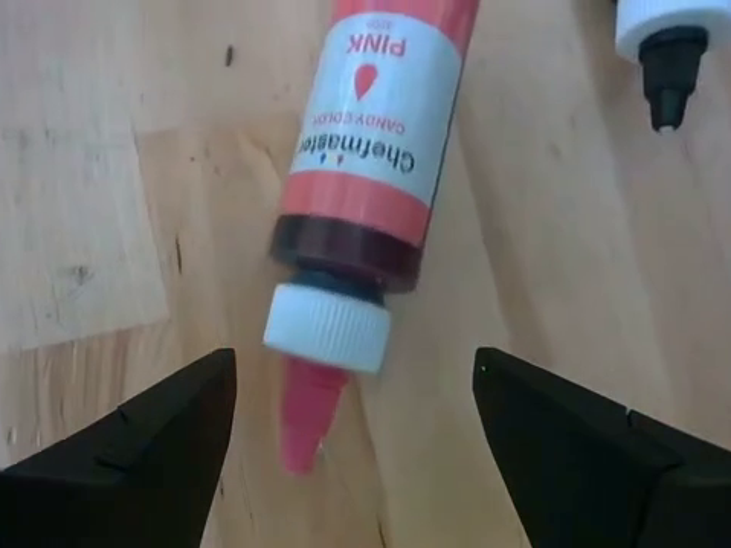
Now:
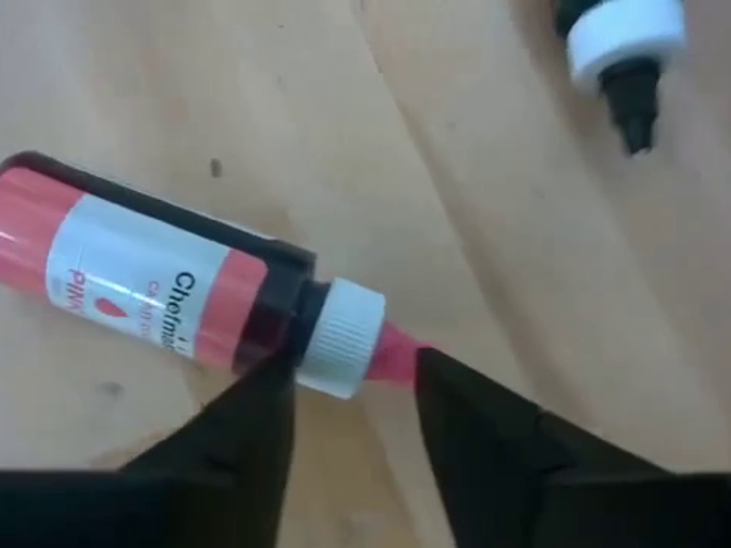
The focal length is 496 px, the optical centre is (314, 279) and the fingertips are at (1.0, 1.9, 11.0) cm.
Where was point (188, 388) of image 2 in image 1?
[164, 285]
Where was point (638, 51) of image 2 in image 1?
[690, 20]
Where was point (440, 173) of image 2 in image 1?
[463, 112]
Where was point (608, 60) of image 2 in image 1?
[657, 24]
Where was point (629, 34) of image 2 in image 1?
[685, 2]
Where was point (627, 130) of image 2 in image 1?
[657, 103]
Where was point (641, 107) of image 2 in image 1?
[680, 79]
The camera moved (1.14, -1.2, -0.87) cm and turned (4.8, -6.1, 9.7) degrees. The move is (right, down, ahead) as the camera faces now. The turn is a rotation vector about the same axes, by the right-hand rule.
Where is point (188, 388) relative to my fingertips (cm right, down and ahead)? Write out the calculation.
Same point in image 1: (164, 285)
Lens distortion: small
With the camera's turn undone = (164, 285) rotated by (-4.8, 6.1, -9.7) degrees = (226, 346)
Parallax in y = 346 - 388 = -42 px
Pixels from centre = 346 - 279 = 67 px
Depth = (focal length * move down - pixels from centre * move ahead) / parallax = (496 * (-1.2) - 67 * (-0.87)) / (-42) = (-595.2 - (-58.29)) / (-42) = -536.91 / (-42) = 12.8 cm
Right of the camera = (x - centre x) * depth / focal length = (188 - 314) * 12.8 / 496 = -3.3 cm
Down from the camera = (y - centre y) * depth / focal length = (388 - 279) * 12.8 / 496 = 2.8 cm
Offset = (right, down, depth) - fingertips = (-3.3, 2.8, 12.8) - (1.0, 1.9, 11.0) = (-4.3, 0.9, 1.8) cm
Between the fingers? maybe
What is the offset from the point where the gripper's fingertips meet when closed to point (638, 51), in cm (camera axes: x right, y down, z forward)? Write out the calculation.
Same point in image 1: (690, 20)
Lens distortion: small
With the camera's turn undone = (690, 20) rotated by (-4.8, 6.1, -9.7) degrees = (710, -14)
Parallax in x = 710 - 638 = 72 px
Pixels from centre = 710 - 314 = 396 px
Depth = (focal length * move right - pixels from centre * move ahead) / parallax = (496 * 1.14 - 396 * (-0.87)) / 72 = (565.44 - (-344.52)) / 72 = 909.96 / 72 = 12.6 cm
Right of the camera: about 8.4 cm
Down from the camera: about -5.9 cm
Offset = (right, down, depth) - fingertips = (8.4, -5.9, 12.6) - (1.0, 1.9, 11.0) = (7.4, -7.8, 1.6) cm
Between the fingers? no
